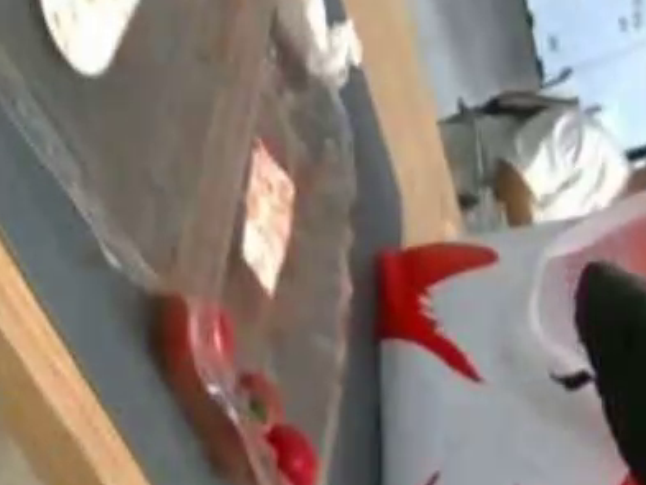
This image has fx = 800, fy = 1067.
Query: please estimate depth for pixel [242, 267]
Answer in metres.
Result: The depth is 0.335 m.
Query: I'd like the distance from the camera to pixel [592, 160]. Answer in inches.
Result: Pixel [592, 160] sits about 99.0 in away.
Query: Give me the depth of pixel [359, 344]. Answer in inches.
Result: About 20.0 in.
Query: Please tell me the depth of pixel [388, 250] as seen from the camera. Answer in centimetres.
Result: Maybe 60.9 cm.
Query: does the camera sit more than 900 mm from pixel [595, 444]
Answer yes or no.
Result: No
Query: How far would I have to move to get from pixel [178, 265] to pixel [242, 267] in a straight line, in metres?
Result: I get 0.063 m.
